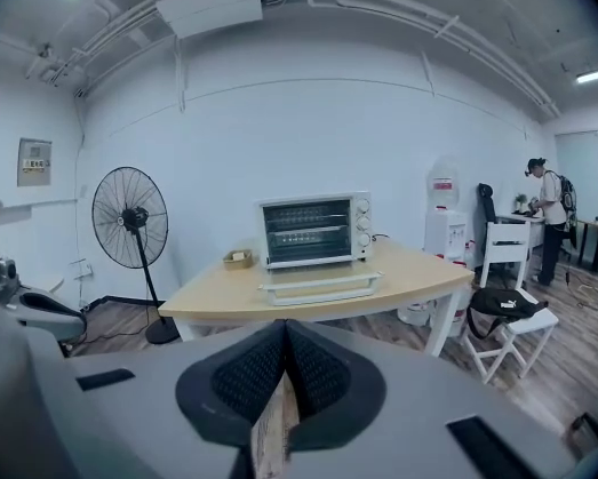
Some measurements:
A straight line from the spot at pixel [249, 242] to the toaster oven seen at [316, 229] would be 68 cm long.
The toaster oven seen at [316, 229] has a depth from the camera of 63 cm.
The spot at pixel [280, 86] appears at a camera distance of 124 cm.
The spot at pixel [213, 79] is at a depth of 117 cm.
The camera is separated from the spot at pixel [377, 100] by 130 cm.
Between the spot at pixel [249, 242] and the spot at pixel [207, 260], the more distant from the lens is the spot at pixel [207, 260].
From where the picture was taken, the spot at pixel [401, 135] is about 138 cm away.
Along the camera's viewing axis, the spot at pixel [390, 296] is 43 cm out.
